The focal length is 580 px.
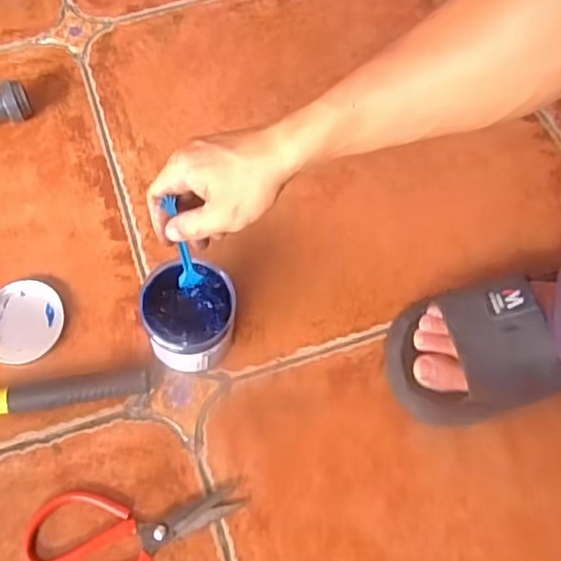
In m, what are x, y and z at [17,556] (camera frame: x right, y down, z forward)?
(-0.227, 0.235, 0.483)

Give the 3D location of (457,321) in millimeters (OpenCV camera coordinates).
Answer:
(153, 33, 559)

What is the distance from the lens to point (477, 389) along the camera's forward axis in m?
0.552

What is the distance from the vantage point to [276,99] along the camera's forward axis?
68.8cm

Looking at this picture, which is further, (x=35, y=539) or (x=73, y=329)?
(x=73, y=329)

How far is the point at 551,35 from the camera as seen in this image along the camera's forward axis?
0.349 meters

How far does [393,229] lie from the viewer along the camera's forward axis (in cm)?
65.5

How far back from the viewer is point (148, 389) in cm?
54.1

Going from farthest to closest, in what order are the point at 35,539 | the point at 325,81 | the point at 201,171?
the point at 325,81
the point at 35,539
the point at 201,171

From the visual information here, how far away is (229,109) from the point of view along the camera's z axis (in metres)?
0.683

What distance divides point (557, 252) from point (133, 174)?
1.487 ft

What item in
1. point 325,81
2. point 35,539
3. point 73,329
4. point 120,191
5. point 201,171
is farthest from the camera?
point 325,81

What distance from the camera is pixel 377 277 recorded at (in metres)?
0.631

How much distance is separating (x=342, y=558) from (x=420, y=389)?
0.518 ft

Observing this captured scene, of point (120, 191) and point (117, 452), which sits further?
point (120, 191)

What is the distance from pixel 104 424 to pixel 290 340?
196 millimetres

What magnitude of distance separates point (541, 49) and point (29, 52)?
0.594 m

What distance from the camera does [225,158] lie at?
0.393 metres

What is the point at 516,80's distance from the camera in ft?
1.219

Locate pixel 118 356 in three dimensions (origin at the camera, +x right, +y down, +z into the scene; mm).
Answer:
(-161, 73, 553)

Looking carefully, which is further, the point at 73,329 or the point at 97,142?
the point at 97,142

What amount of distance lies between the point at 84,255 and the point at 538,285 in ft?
1.457

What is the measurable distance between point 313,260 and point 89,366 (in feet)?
0.839
